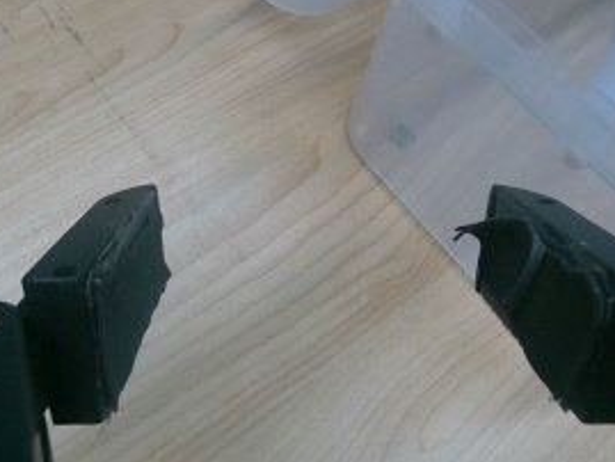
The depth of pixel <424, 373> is 7.9 inches.
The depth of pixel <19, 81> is 8.8 inches.
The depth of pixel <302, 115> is 9.5 inches.
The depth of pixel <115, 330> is 3.0 inches.
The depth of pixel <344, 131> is 9.5 inches.
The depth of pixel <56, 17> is 9.5 inches.
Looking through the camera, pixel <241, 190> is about 8.6 inches away.
